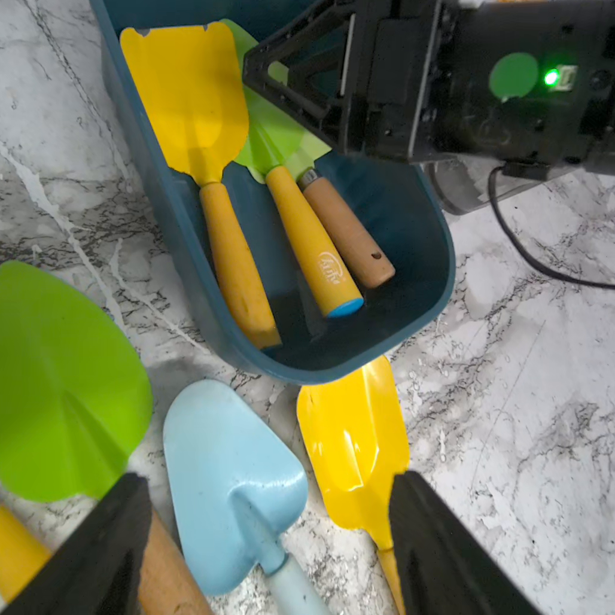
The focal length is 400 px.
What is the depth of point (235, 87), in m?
0.26
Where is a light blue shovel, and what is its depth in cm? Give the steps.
Position in the image: (237, 476)
Edges: (175, 513), (306, 490)
Span in pixels = √((306 - 175)² + (513 - 490)²) = 133 px
Real span ≈ 7.0 cm
Depth = focal length × real span / span in pixels = 400 × 7.0 / 133 = 21.1 cm
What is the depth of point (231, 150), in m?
0.26
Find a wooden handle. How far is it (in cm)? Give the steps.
Position in the image: (365, 257)
Edges: (310, 183), (382, 283)
Span in pixels = √((382 - 310)² + (283 - 183)²) = 123 px
Real span ≈ 7.9 cm
Depth = focal length × real span / span in pixels = 400 × 7.9 / 123 = 25.7 cm
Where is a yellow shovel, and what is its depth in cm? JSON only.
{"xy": [353, 426], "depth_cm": 23.7}
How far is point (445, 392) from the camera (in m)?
0.29
